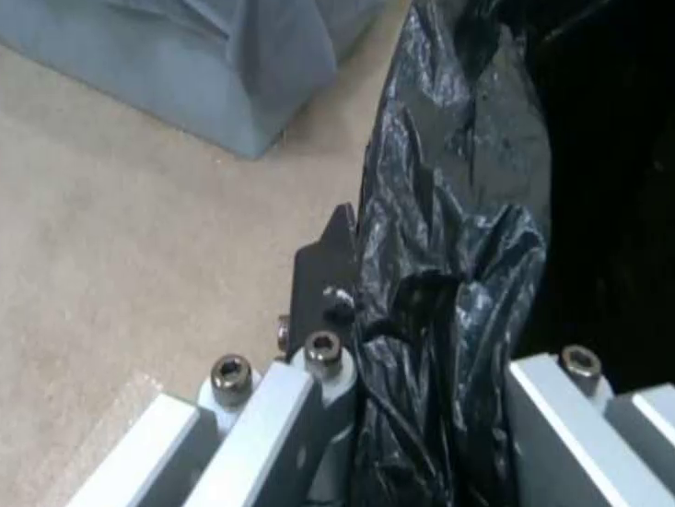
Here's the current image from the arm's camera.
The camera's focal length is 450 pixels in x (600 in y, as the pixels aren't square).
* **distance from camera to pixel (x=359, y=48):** 100.8 centimetres
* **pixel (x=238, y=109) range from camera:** 72.1 centimetres
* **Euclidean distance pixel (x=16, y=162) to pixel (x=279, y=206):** 46.9 centimetres
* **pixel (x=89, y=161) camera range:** 76.1 centimetres
